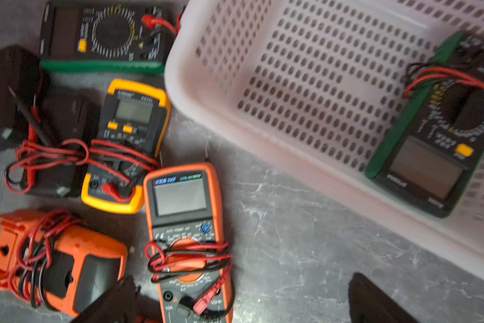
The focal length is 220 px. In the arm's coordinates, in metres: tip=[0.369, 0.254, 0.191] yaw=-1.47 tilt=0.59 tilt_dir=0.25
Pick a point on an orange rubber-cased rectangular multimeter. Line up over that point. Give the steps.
Orange rubber-cased rectangular multimeter: pixel (182, 190)
Where the gripper would land: (254, 226)
Offset right in the picture ≈ -0.077 m
Offset up in the picture ≈ 0.041 m
Picture right, in the arm's axes = (cos(yaw), sin(yaw)) = (cos(-1.47), sin(-1.47)) = (0.101, -0.995)
Picture up, in the arm's axes = (-sin(yaw), cos(yaw)) = (0.995, 0.101)
Move = offset right × picture right + offset up × picture up = -0.077 × (0.101, -0.995) + 0.041 × (0.995, 0.101) = (0.033, 0.081) m
Target = tip + move = (0.369, 0.254) + (0.033, 0.081) = (0.402, 0.335) m
Length of the move = √(0.033² + 0.081²) = 0.087 m
Already lined up (within 0.02 m)? 0.087 ≥ 0.02, so no
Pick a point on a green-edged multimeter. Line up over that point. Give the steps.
Green-edged multimeter: pixel (95, 36)
Where the gripper would land: (254, 226)
Offset right in the picture ≈ -0.198 m
Offset up in the picture ≈ 0.219 m
Picture right, in the arm's axes = (cos(yaw), sin(yaw)) = (cos(-1.47), sin(-1.47)) = (0.101, -0.995)
Picture up, in the arm's axes = (-sin(yaw), cos(yaw)) = (0.995, 0.101)
Move = offset right × picture right + offset up × picture up = -0.198 × (0.101, -0.995) + 0.219 × (0.995, 0.101) = (0.198, 0.219) m
Target = tip + move = (0.369, 0.254) + (0.198, 0.219) = (0.567, 0.473) m
Length of the move = √(0.198² + 0.219²) = 0.295 m
Already lined up (within 0.02 m)? 0.295 ≥ 0.02, so no
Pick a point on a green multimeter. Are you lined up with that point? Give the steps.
Green multimeter: pixel (423, 163)
Where the gripper would land: (254, 226)
Offset right in the picture ≈ 0.174 m
Offset up in the picture ≈ 0.067 m
Picture right, in the arm's axes = (cos(yaw), sin(yaw)) = (cos(-1.47), sin(-1.47)) = (0.101, -0.995)
Picture up, in the arm's axes = (-sin(yaw), cos(yaw)) = (0.995, 0.101)
Move = offset right × picture right + offset up × picture up = 0.174 × (0.101, -0.995) + 0.067 × (0.995, 0.101) = (0.084, -0.166) m
Target = tip + move = (0.369, 0.254) + (0.084, -0.166) = (0.453, 0.088) m
Length of the move = √(0.084² + (-0.166)²) = 0.186 m
Lined up (within 0.02 m)? 0.186 ≥ 0.02, so no
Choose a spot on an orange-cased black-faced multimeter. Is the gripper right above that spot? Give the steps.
Orange-cased black-faced multimeter: pixel (134, 117)
Where the gripper would land: (254, 226)
Offset right in the picture ≈ -0.139 m
Offset up in the picture ≈ 0.120 m
Picture right, in the arm's axes = (cos(yaw), sin(yaw)) = (cos(-1.47), sin(-1.47)) = (0.101, -0.995)
Picture up, in the arm's axes = (-sin(yaw), cos(yaw)) = (0.995, 0.101)
Move = offset right × picture right + offset up × picture up = -0.139 × (0.101, -0.995) + 0.120 × (0.995, 0.101) = (0.105, 0.150) m
Target = tip + move = (0.369, 0.254) + (0.105, 0.150) = (0.474, 0.404) m
Length of the move = √(0.105² + 0.150²) = 0.183 m
Lined up (within 0.02 m)? 0.183 ≥ 0.02, so no
